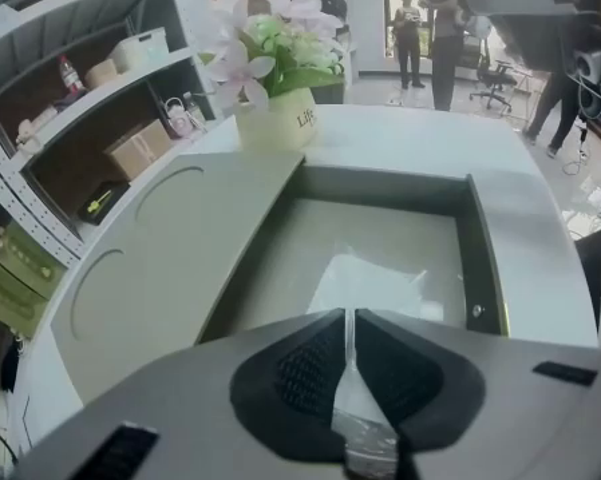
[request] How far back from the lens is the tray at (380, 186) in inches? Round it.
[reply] 6 in
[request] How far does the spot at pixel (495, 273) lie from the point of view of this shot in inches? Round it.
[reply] 3 in
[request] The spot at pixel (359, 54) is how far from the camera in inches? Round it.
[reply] 95 in
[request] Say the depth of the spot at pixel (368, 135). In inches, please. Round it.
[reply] 10 in
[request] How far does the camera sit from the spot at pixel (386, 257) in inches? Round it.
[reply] 6 in
